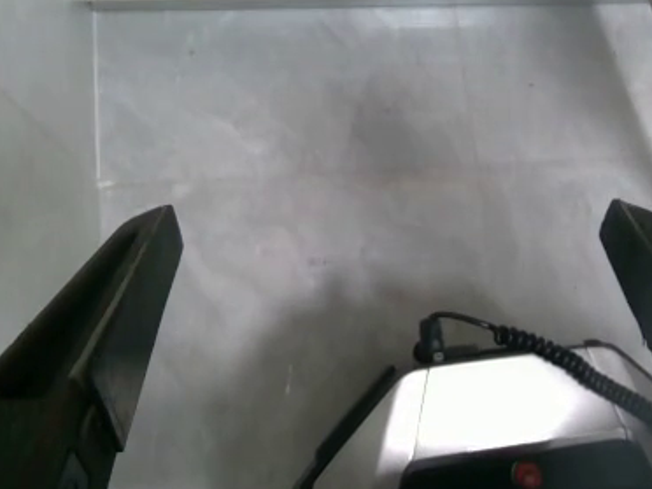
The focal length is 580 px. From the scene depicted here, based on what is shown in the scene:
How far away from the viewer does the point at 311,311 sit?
0.81 m

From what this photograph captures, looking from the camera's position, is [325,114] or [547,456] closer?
[547,456]

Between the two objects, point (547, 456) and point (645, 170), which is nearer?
point (547, 456)

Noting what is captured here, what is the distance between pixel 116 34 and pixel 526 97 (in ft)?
2.07

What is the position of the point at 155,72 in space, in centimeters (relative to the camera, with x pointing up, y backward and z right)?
(25.1, -84.1, -24.8)

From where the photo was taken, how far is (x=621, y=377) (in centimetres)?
57.8

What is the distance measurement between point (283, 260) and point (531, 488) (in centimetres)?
43.6

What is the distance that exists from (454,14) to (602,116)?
0.946 feet

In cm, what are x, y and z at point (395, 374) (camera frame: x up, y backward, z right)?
(-13.2, -57.7, 7.1)

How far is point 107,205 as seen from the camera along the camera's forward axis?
2.675 feet

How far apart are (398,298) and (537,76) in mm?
426

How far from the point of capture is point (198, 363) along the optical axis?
2.642 ft

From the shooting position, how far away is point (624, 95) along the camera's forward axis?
901 millimetres

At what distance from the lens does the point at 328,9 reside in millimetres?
872

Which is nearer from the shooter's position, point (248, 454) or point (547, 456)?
point (547, 456)

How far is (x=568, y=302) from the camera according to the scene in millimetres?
848

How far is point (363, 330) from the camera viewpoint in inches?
32.05

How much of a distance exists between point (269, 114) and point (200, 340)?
344mm

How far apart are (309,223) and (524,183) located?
1.116 feet

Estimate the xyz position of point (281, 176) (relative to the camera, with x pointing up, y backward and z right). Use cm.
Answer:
(10.1, -84.1, -6.5)

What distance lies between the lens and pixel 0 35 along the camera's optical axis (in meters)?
0.53
